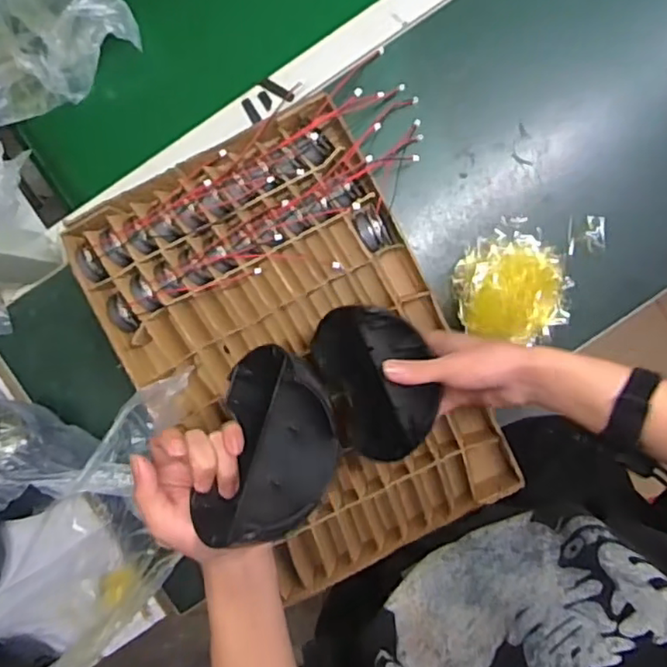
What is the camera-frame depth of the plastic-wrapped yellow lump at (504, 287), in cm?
63.1
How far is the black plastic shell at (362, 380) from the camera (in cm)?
51.2
